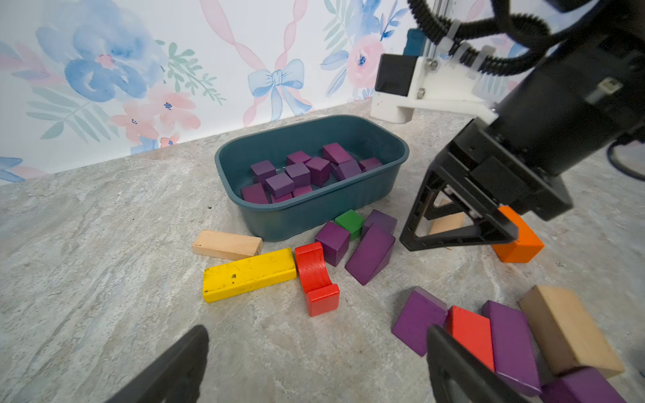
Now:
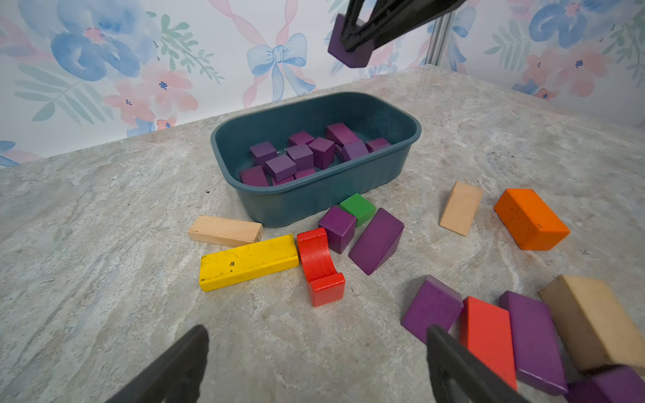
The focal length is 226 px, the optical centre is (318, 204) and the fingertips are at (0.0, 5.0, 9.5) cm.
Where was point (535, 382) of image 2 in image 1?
[513, 383]
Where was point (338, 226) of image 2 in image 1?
[333, 240]
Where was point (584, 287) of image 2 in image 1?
[555, 297]
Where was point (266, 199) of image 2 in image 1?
[266, 215]
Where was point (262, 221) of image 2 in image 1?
[262, 236]
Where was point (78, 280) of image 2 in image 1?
[85, 293]
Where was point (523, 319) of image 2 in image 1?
[502, 326]
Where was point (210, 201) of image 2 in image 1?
[212, 216]
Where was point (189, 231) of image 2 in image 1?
[193, 245]
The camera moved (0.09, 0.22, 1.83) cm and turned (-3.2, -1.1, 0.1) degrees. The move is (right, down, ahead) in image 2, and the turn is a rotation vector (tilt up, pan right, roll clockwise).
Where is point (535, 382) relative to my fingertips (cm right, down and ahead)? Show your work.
In image 1: (513, 383)
Lens distortion: small
With the camera's turn undone = (513, 383) rotated by (3.2, 1.1, -0.1) degrees = (513, 366)
Shift in x = 513 - 535 = -22 px
Pixels from centre = 513 - 318 = 195 px
Depth = (focal length * move right - pixels from centre * move ahead) / shift = (226 * 0.09 - 195 * 1.83) / (-22) = (20.34 - 356.85) / (-22) = -336.51 / (-22) = 15.3 cm
Right of the camera: about 14.8 cm
Down from the camera: about 11.3 cm
From the fingertips = (right, down, depth) - fingertips = (14.8, 11.3, 15.3) - (0.0, 5.0, 9.5) = (14.8, 6.3, 5.8) cm
Would closing now pinch that exact spot? no
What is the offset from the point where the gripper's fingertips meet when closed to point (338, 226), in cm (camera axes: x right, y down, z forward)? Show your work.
In image 1: (333, 240)
Lens distortion: small
With the camera's turn undone = (333, 240) rotated by (3.2, 1.1, -0.1) degrees = (337, 227)
Shift in x = 337 - 338 = -1 px, too small to triangulate
Estimated depth: about 22.1 cm
Right of the camera: about 1.9 cm
Down from the camera: about 2.0 cm
From the fingertips = (right, down, depth) - fingertips = (1.9, 2.0, 22.1) - (0.0, 5.0, 9.5) = (1.9, -3.0, 12.6) cm
Would closing now pinch that exact spot? no
